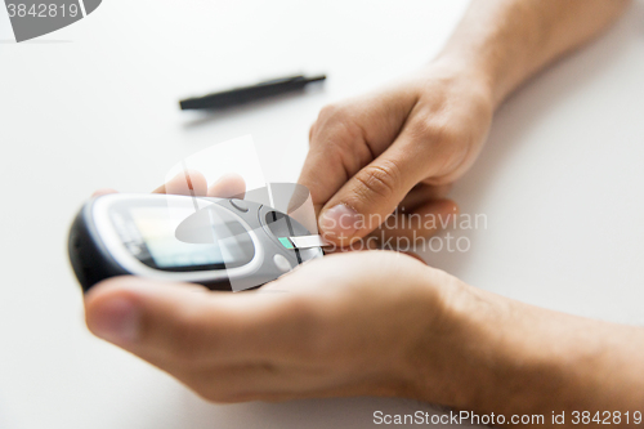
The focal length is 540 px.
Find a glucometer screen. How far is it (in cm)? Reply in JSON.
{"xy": [180, 253], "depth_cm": 18.2}
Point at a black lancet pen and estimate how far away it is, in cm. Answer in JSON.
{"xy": [249, 93], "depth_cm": 35.1}
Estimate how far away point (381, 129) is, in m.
0.29
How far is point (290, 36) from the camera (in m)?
0.40
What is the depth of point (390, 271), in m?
0.19
